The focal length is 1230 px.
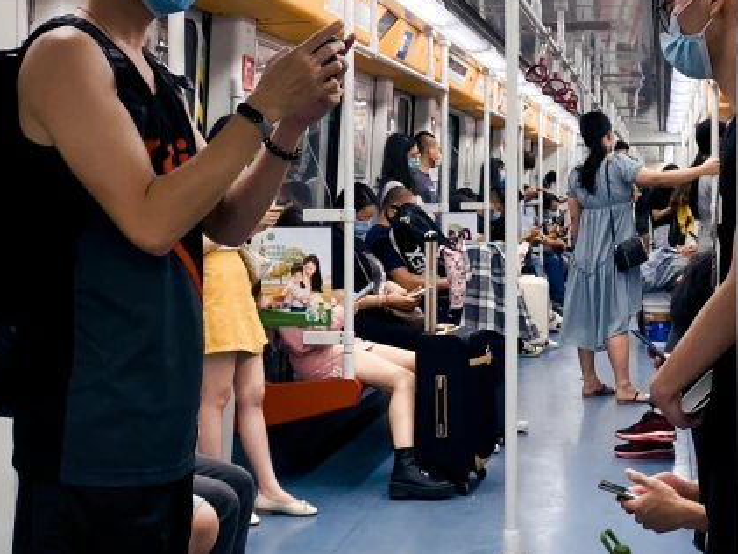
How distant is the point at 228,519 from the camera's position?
2848 mm

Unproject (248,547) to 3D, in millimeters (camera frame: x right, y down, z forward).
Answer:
(-460, 1032, 4756)

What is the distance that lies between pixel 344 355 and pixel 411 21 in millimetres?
4112

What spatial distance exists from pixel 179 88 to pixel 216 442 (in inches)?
101

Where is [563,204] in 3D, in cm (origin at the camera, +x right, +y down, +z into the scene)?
(253, -95, 1588)

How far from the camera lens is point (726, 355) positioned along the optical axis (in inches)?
76.2

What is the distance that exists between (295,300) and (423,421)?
2.86 feet

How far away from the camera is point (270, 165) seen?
2.09m

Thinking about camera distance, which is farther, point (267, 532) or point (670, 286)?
point (670, 286)

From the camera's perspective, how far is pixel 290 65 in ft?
5.97

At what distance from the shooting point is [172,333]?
176cm

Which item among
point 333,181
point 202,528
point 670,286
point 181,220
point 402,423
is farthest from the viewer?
point 333,181

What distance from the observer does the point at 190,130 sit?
2.00 meters

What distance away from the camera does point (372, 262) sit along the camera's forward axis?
6.93 meters

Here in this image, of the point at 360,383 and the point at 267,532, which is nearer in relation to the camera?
the point at 267,532

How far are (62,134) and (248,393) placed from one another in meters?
3.29

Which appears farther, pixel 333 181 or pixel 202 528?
pixel 333 181

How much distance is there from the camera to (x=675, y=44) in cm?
240

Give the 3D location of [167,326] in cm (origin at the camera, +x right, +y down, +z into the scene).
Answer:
(-28, 7, 175)

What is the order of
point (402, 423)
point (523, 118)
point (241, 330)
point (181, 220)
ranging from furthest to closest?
point (523, 118) > point (402, 423) > point (241, 330) > point (181, 220)

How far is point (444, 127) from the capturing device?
941 cm

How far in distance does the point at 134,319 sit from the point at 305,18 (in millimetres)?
5529

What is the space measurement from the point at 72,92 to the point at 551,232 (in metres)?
13.1
